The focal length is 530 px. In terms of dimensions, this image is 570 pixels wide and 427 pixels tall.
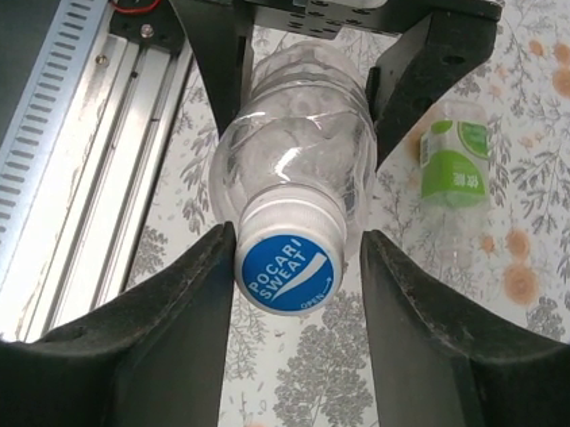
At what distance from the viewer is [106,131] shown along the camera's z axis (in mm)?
482

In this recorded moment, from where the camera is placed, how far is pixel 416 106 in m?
0.20

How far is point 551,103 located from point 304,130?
21.55 inches

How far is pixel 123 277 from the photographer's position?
1.511 ft

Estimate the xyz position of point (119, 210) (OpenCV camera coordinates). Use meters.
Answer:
(-0.144, -0.004, 0.471)

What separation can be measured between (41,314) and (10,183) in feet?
0.37

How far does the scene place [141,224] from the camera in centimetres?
47.5

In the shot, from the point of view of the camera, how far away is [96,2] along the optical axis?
506mm

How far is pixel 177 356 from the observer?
83 mm

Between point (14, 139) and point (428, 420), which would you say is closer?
point (428, 420)

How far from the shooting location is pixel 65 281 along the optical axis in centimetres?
44.9

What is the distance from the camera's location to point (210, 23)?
0.17m

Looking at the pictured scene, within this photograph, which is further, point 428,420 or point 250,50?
point 250,50

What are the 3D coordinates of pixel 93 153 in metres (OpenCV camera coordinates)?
(-0.170, -0.054, 0.476)

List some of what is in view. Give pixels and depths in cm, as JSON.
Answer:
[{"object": "blue-topped white plastic cap", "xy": [289, 269], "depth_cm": 13.9}]

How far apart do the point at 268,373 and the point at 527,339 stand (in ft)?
1.37

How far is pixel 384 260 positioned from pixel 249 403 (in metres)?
0.38

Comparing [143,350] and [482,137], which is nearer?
[143,350]
